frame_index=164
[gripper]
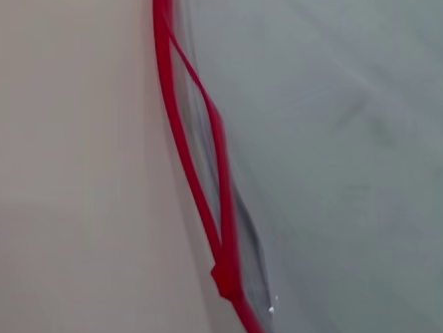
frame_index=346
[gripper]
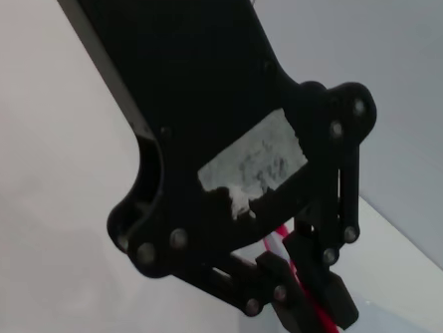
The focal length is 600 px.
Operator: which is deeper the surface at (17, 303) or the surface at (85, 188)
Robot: Of the two, the surface at (17, 303) and the surface at (85, 188), the farther is the surface at (85, 188).
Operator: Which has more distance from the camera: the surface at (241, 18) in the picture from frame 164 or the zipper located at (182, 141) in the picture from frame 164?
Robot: Looking at the zipper located at (182, 141) in the picture from frame 164 and the surface at (241, 18) in the picture from frame 164, the one further back is the surface at (241, 18) in the picture from frame 164.
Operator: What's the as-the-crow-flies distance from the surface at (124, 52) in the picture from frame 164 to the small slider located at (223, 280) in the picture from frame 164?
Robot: The distance from the surface at (124, 52) in the picture from frame 164 to the small slider located at (223, 280) in the picture from frame 164 is 12.7 centimeters.
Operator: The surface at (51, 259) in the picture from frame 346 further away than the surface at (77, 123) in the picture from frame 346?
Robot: no
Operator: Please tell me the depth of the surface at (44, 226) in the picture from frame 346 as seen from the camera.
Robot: The camera is separated from the surface at (44, 226) in the picture from frame 346 by 41.8 centimeters.
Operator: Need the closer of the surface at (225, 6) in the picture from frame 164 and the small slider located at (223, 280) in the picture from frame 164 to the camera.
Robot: When the surface at (225, 6) in the picture from frame 164 and the small slider located at (223, 280) in the picture from frame 164 are compared by distance to the camera, the closer is the small slider located at (223, 280) in the picture from frame 164.
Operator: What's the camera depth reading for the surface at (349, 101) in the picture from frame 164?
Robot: The camera depth at the surface at (349, 101) in the picture from frame 164 is 30.9 centimeters.
